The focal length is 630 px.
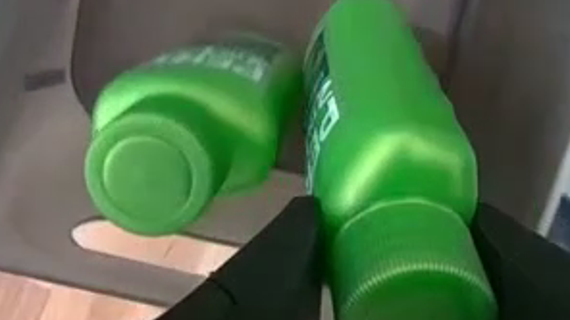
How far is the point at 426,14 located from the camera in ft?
0.67

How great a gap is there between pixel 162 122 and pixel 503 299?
7.2 centimetres

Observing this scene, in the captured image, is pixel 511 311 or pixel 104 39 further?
pixel 104 39

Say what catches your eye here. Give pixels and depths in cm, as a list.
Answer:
- small green bottle (382, 159): 9.7 cm

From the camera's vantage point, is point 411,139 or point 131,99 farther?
point 131,99

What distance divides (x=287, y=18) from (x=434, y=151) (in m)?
0.12

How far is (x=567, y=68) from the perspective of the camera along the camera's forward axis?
0.407 feet

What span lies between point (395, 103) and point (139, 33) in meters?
0.13

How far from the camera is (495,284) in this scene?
8.4 cm

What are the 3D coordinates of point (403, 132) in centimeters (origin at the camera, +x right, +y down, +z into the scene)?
(1.9, -0.4, 9.8)

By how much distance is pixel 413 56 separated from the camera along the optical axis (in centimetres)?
12.9

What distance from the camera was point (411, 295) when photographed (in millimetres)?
82

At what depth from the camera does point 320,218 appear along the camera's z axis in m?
0.10

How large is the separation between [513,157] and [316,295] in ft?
0.24

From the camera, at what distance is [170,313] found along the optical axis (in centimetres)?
6.9

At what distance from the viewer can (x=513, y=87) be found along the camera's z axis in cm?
15.4

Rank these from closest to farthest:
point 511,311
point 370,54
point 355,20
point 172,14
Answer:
point 511,311, point 370,54, point 355,20, point 172,14

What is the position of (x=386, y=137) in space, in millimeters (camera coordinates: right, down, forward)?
(16, -4, 98)
